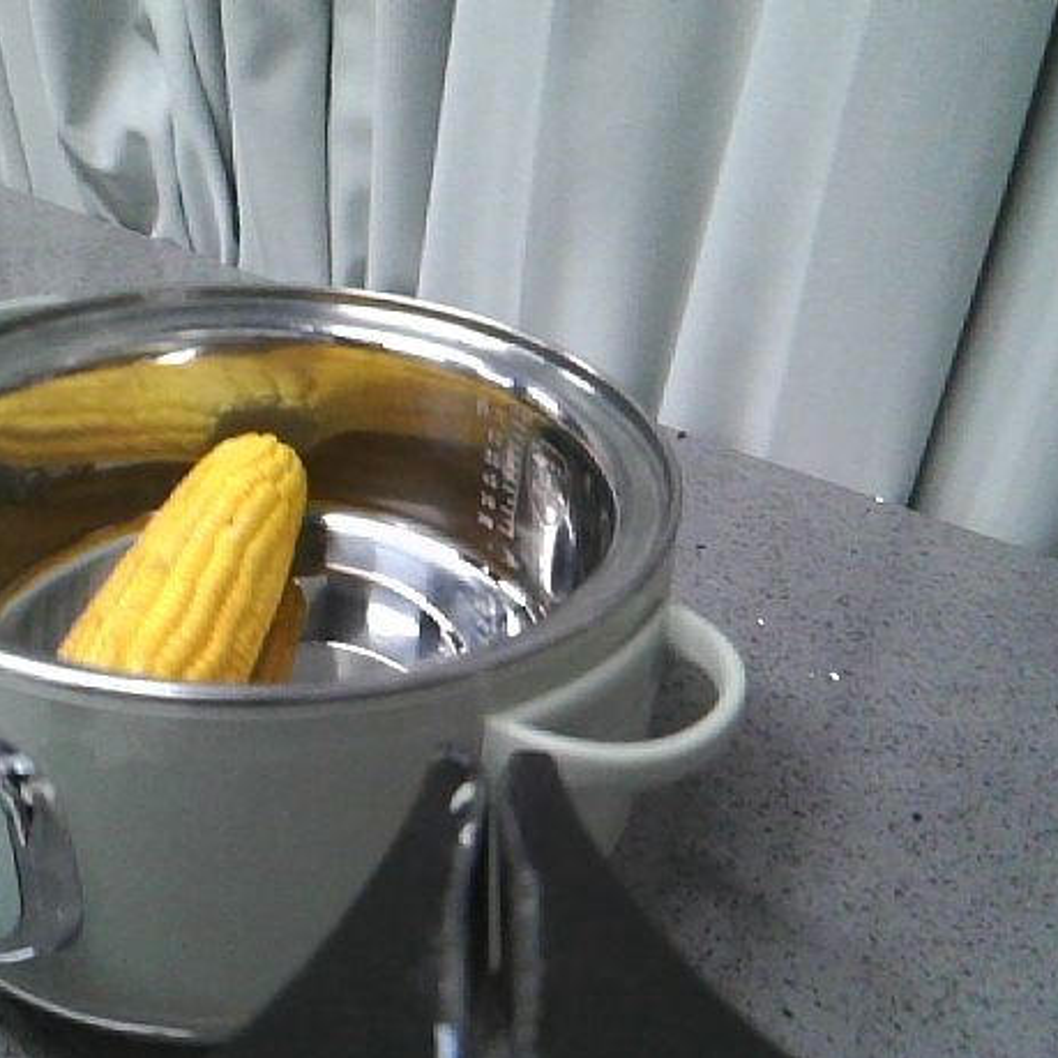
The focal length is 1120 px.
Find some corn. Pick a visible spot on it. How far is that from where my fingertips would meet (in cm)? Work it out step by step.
Where the fingertips would meet: pixel (492, 835), depth ≈ 11.7 cm
Corn: pixel (183, 609), depth ≈ 32.3 cm
Ahead = object depth − fingertip depth = 32.3 − 11.7 = 20.6 cm
Right of the fingertips ≈ -8.7 cm
Down from the fingertips ≈ -0.9 cm
Straight-line distance = √(ahead² + right² + down²) = √(20.6² + (-8.7)² + (-0.9)²) = 22.4 cm
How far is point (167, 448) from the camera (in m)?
0.42
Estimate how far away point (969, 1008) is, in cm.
34.1
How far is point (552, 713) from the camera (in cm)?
25.7
